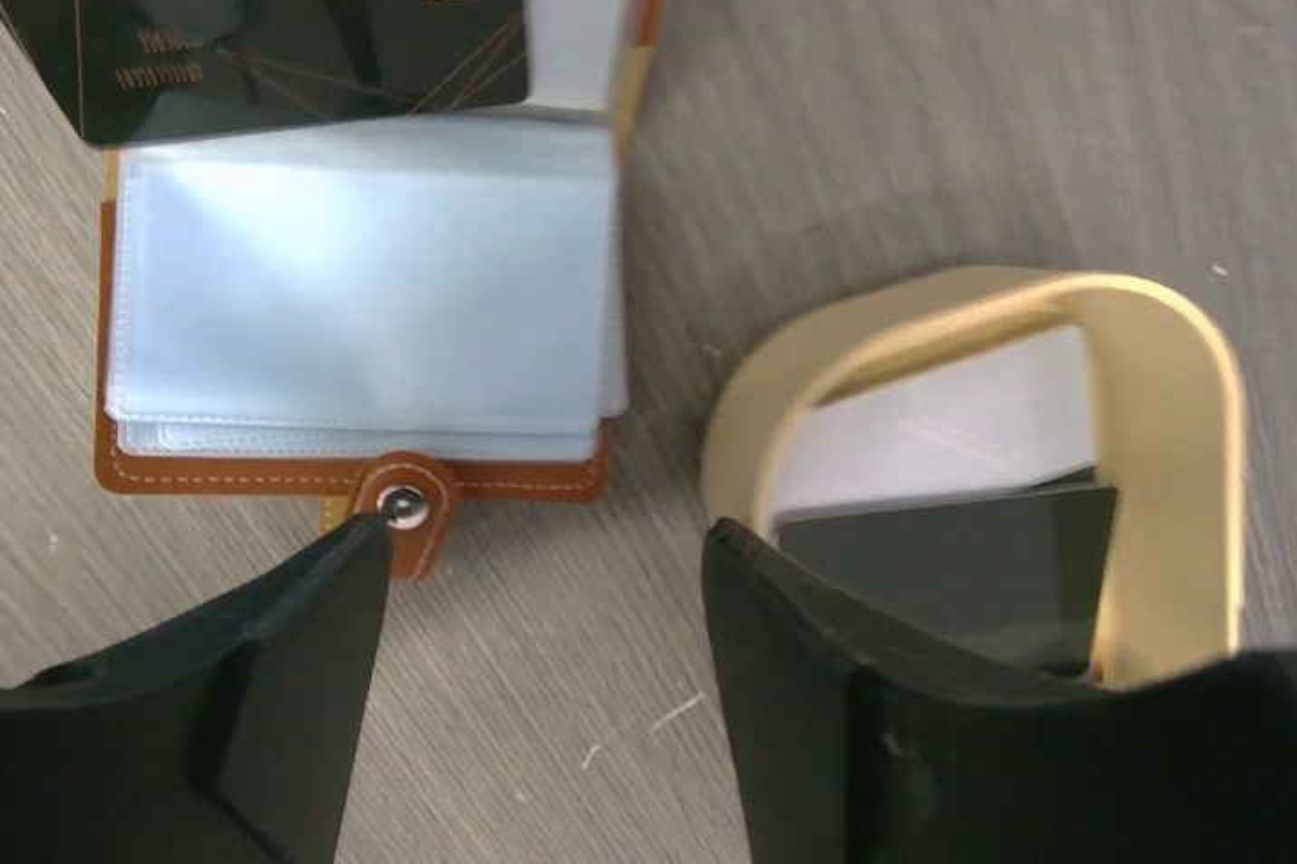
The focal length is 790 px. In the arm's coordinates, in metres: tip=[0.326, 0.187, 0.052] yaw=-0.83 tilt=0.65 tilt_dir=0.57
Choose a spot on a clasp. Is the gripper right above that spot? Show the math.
Clasp: pixel (401, 511)
Going straight down, the gripper lands at: (530, 504)
Gap right in the picture ~ -0.026 m
Gap up in the picture ~ 0.001 m
Picture right, in the arm's axes = (cos(yaw), sin(yaw)) = (cos(-0.83), sin(-0.83)) = (0.675, -0.738)
Picture up, in the arm's axes = (-sin(yaw), cos(yaw)) = (0.738, 0.675)
Move = gap right * picture right + gap up * picture up = -0.026 * (0.675, -0.738) + 0.001 * (0.738, 0.675) = (-0.017, 0.020) m
Target = tip + move = (0.326, 0.187) + (-0.017, 0.020) = (0.309, 0.207) m
Length of the move = sqrt((-0.017)**2 + 0.020**2) = 0.026 m
Lined up (within 0.02 m)? 0.026 >= 0.02, so no
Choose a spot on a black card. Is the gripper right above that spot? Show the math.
Black card: pixel (287, 57)
Going straight down, the gripper lands at: (530, 504)
Gap right in the picture ~ -0.042 m
Gap up in the picture ~ 0.086 m
Picture right, in the arm's axes = (cos(yaw), sin(yaw)) = (cos(-0.83), sin(-0.83)) = (0.675, -0.738)
Picture up, in the arm's axes = (-sin(yaw), cos(yaw)) = (0.738, 0.675)
Move = gap right * picture right + gap up * picture up = -0.042 * (0.675, -0.738) + 0.086 * (0.738, 0.675) = (0.035, 0.089) m
Target = tip + move = (0.326, 0.187) + (0.035, 0.089) = (0.361, 0.276) m
Length of the move = sqrt(0.035**2 + 0.089**2) = 0.096 m
Lined up (within 0.02 m)? 0.096 >= 0.02, so no
